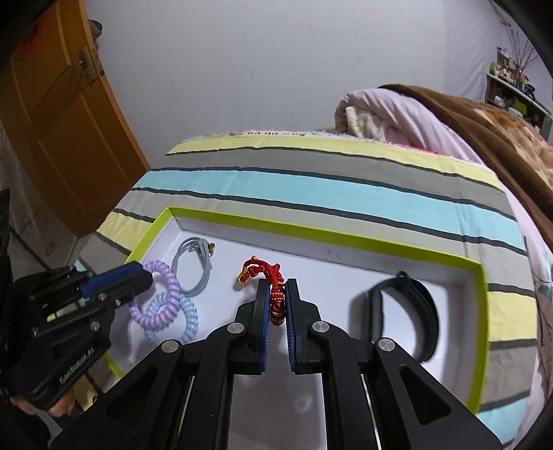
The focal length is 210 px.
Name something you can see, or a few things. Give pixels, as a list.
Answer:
- light-blue spiral tie (189, 313)
- grey cord bracelet (196, 267)
- red braided cord bracelet (263, 268)
- black band (408, 307)
- purple spiral hair tie (158, 293)
- orange door (63, 114)

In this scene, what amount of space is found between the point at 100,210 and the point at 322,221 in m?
1.381

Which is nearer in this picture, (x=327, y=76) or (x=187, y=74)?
(x=187, y=74)

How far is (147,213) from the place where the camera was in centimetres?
25.1

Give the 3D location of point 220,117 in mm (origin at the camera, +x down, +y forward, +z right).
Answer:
(-648, 1044, -306)

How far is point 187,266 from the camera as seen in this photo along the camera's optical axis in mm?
182

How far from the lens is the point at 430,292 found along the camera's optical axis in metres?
0.125

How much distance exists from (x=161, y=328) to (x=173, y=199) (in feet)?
0.563

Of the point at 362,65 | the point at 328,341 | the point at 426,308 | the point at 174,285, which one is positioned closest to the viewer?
the point at 328,341

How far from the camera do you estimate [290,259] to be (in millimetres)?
167

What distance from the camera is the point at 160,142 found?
3.613 ft

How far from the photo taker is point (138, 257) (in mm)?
168

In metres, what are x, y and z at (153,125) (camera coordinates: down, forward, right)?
(-0.637, 1.002, -0.728)

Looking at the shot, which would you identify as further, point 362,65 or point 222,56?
point 362,65

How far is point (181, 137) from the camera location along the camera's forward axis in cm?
110.1

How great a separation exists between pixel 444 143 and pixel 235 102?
1034mm

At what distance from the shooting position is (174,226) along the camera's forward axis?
204 millimetres

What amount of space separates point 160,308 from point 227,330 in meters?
0.119
